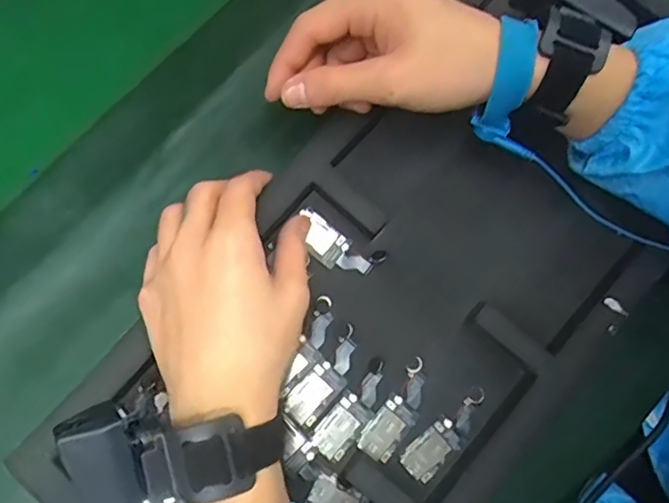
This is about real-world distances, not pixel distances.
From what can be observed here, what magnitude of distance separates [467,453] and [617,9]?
0.901ft

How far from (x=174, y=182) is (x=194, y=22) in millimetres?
118

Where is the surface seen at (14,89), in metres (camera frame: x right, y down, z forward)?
(-0.213, -0.108, 0.388)

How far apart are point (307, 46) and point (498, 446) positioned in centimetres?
25.9

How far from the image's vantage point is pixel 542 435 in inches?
14.16

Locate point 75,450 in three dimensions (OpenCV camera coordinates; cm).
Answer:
(-11.7, 9.0, 26.6)

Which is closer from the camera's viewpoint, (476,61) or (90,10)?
(476,61)

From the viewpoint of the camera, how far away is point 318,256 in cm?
37.1

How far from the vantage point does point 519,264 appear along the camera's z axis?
1.322 ft

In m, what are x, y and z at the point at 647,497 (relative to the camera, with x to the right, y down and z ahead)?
(0.235, 0.185, 0.437)

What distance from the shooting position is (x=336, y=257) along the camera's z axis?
370 mm

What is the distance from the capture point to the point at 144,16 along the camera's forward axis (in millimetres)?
410

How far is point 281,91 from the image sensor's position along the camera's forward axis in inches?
12.57

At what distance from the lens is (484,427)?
13.91 inches

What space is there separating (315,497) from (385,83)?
23.9cm

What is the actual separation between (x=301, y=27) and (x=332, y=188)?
0.095 m

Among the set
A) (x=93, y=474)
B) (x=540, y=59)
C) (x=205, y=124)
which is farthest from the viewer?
(x=205, y=124)

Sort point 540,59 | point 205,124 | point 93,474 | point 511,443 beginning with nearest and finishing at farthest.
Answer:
point 93,474 → point 540,59 → point 511,443 → point 205,124

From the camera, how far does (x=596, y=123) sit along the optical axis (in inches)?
13.45

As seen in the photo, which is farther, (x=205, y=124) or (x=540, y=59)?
(x=205, y=124)

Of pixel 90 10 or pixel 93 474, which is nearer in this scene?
pixel 93 474

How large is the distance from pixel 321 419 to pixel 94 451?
137mm

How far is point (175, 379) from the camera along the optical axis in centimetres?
29.3
